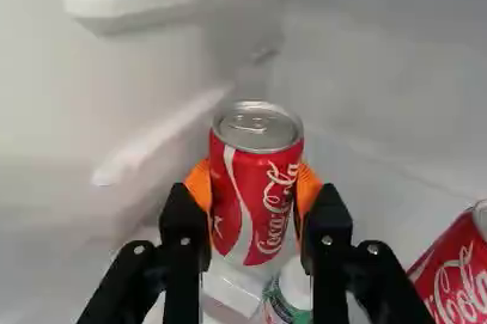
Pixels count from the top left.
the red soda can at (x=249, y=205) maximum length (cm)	10.9
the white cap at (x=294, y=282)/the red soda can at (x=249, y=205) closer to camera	red soda can
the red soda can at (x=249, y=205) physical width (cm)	4.6
